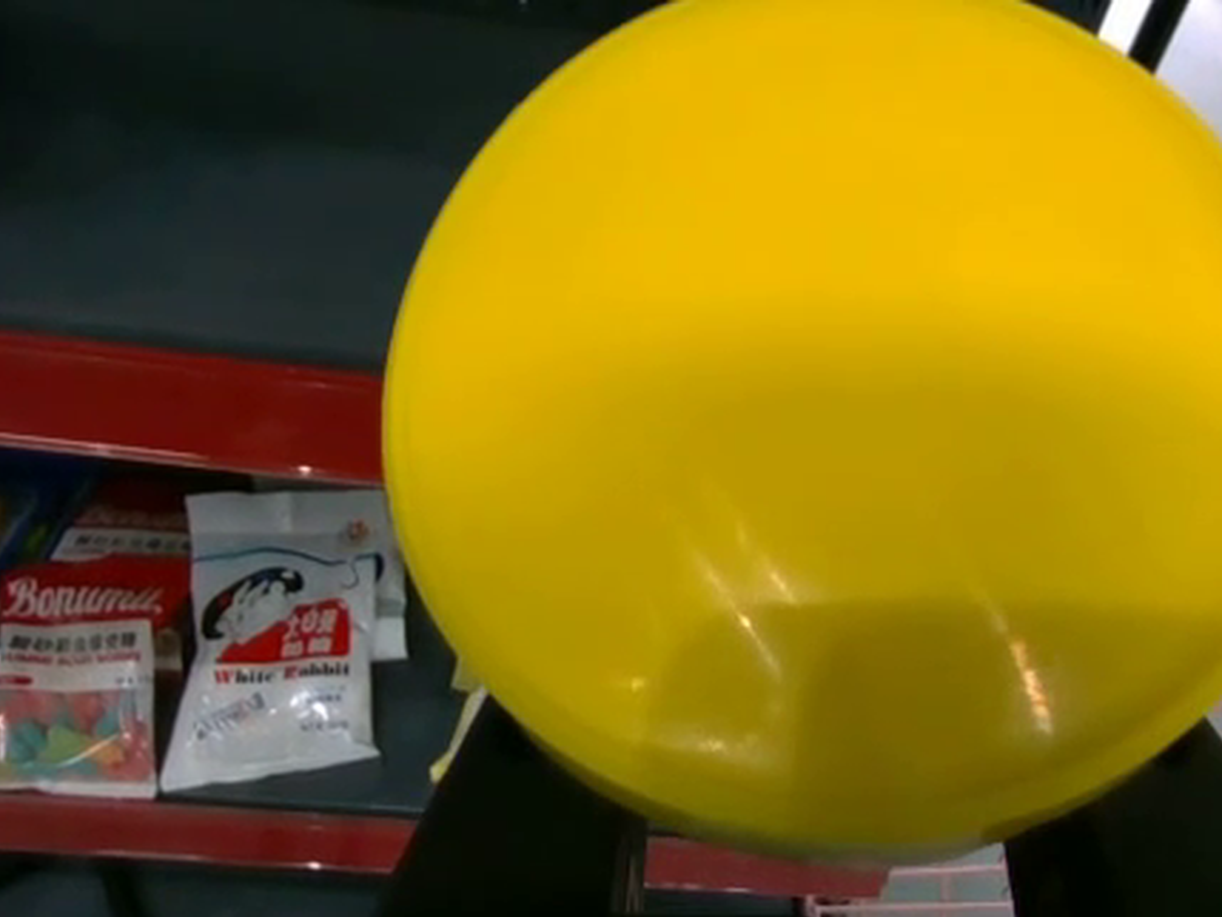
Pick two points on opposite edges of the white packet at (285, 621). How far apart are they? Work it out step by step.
Real size ≈ 17.3 cm
Opposite edges: (268, 773), (295, 538)
Apparent size = √((295 - 268)² + (773 - 538)²) = 237 px
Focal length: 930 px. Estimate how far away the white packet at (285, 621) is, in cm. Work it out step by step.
Distance from the camera = focal length · real size / apparent size = 930 · 17.3 / 237 = 67.9 cm
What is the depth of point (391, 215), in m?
0.383
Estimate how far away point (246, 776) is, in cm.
63.8
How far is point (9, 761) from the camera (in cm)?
62.1
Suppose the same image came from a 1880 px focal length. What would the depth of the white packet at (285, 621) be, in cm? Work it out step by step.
Distance from the camera = focal length · real size / apparent size = 1880 · 17.3 / 237 = 137.2 cm
